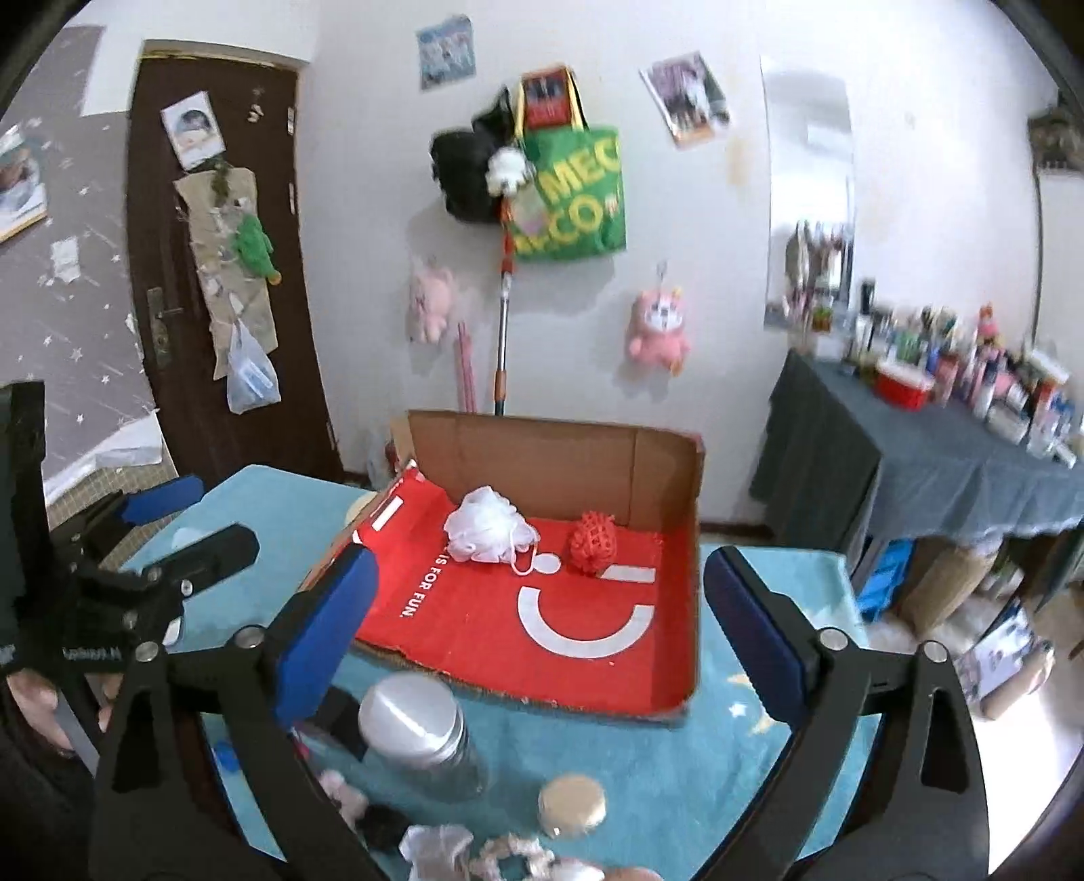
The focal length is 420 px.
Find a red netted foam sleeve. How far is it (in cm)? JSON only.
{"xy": [593, 543], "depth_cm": 40.8}
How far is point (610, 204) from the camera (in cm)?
94.8
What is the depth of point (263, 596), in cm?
39.1
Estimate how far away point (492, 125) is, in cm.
99.2
